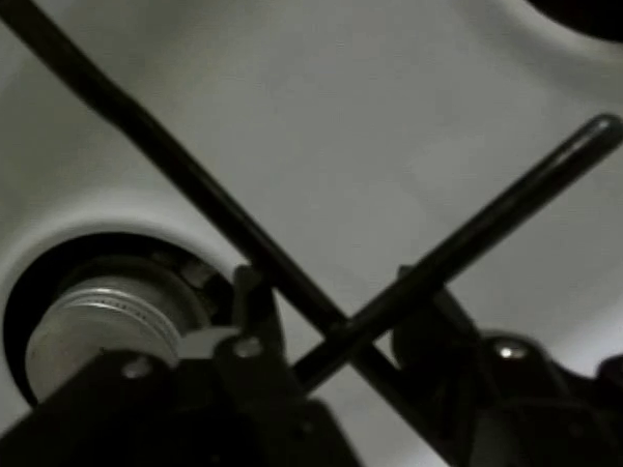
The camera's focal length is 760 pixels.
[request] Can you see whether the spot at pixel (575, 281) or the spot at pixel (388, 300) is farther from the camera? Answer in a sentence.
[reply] As for the spot at pixel (575, 281) and the spot at pixel (388, 300), the farther away is the spot at pixel (575, 281).
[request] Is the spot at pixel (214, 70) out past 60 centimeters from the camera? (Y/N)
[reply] N.
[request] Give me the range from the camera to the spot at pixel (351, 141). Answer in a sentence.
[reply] The spot at pixel (351, 141) sits 24.5 centimeters from the camera.
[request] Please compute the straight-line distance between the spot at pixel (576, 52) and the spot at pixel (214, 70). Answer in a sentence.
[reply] The distance of the spot at pixel (576, 52) from the spot at pixel (214, 70) is about 10.5 centimeters.
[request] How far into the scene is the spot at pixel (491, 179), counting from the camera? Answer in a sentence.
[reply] The range from the camera to the spot at pixel (491, 179) is 24.9 centimeters.
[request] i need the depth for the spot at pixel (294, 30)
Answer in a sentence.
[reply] The camera sees the spot at pixel (294, 30) at a depth of 23.1 centimeters.
